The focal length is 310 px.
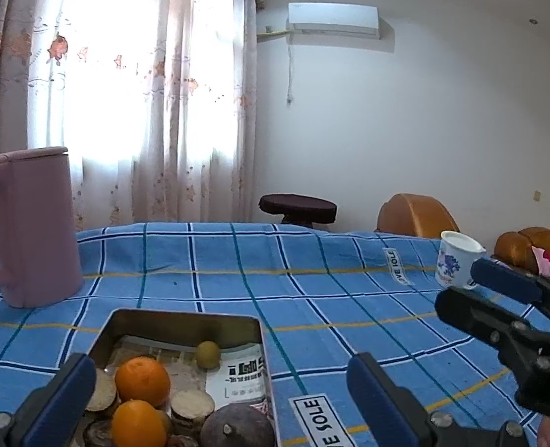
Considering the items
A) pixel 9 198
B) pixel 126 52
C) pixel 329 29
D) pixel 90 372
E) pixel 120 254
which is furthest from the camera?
pixel 329 29

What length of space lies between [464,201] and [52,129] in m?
2.946

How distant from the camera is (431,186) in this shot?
2445 mm

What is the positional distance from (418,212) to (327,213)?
2.743ft

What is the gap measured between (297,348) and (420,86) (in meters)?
2.738

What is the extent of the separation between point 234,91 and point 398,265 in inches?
81.26

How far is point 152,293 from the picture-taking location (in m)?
0.392

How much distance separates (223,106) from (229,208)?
2.611 ft

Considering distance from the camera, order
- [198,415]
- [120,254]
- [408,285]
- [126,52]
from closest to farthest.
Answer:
[198,415] → [120,254] → [408,285] → [126,52]

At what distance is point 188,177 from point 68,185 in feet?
4.946

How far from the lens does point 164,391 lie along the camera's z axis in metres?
0.201

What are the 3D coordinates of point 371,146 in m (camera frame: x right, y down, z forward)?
(0.860, -0.688, 2.533)

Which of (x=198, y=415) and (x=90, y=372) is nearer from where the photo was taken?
(x=90, y=372)

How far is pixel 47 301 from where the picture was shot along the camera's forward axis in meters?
0.314

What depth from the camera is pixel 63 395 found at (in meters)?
0.063

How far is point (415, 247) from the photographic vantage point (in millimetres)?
618

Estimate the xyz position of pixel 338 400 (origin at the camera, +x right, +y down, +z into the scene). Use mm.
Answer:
(65, 157, 241)

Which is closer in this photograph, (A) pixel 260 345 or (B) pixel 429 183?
(A) pixel 260 345

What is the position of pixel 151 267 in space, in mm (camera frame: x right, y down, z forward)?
(-197, 68, 454)

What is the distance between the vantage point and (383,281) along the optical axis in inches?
20.93

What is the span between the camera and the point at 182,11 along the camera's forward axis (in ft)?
4.534

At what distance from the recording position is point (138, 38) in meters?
1.135

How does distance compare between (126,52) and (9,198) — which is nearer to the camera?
(9,198)
